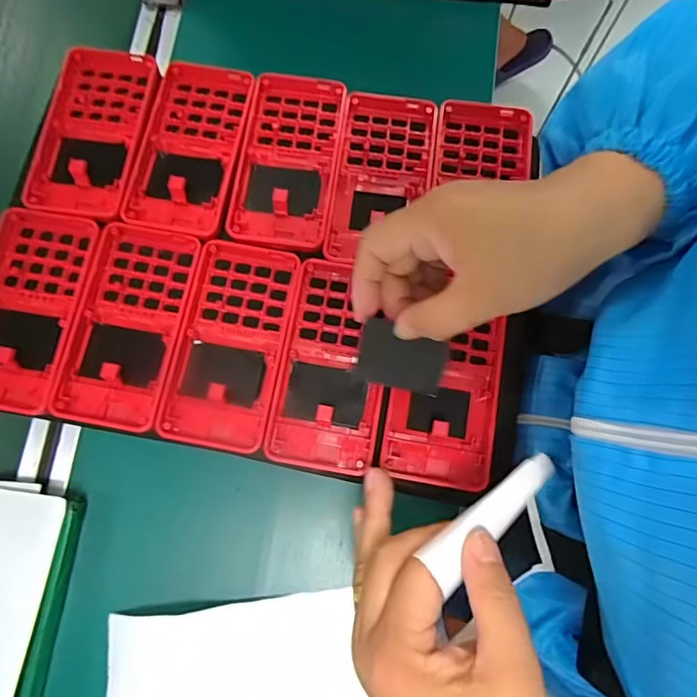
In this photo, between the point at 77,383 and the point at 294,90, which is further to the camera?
the point at 294,90

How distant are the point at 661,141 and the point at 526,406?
153 millimetres

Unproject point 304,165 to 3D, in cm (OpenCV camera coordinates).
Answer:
(-2.9, -12.3, 32.9)

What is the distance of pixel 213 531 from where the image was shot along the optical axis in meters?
0.373

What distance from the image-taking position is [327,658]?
372 mm

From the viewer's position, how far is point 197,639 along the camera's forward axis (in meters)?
0.379

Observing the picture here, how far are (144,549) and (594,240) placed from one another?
36.1cm

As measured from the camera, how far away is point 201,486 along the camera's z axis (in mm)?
381

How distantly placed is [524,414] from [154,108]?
313mm

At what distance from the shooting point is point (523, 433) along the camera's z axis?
29.0 cm

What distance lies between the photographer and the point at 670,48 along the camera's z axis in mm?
201

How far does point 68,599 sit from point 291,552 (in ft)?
0.550

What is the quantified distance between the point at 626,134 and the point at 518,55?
1166mm

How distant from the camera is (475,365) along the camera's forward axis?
296 mm

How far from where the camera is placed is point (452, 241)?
0.691 ft

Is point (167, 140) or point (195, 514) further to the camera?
point (195, 514)

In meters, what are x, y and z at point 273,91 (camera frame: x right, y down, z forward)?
(-0.052, -0.178, 0.339)

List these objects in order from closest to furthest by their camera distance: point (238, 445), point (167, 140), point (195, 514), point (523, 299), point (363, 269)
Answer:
point (523, 299), point (363, 269), point (238, 445), point (167, 140), point (195, 514)

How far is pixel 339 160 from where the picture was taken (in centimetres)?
32.3

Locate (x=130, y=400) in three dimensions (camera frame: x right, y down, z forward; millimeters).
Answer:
(-130, 31, 290)

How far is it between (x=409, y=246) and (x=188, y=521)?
0.912 feet

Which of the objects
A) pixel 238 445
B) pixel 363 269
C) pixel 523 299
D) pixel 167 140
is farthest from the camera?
pixel 167 140

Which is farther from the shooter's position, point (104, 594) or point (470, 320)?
point (104, 594)
